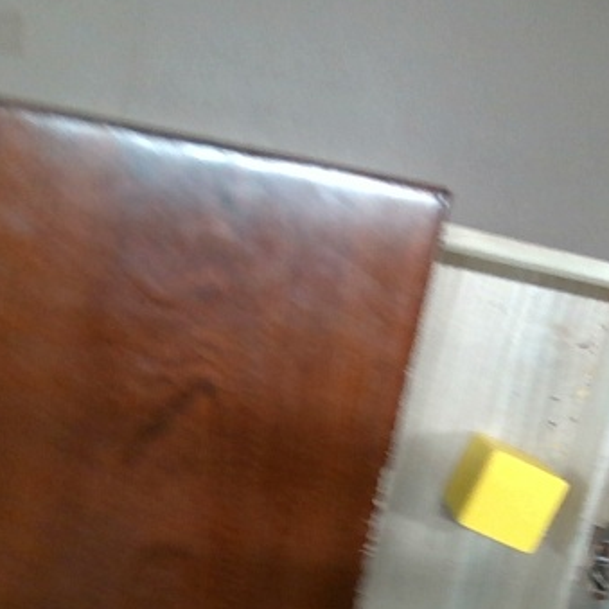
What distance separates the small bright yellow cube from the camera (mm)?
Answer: Approx. 401 millimeters.
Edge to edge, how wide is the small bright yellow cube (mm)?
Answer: Approx. 65 millimeters.
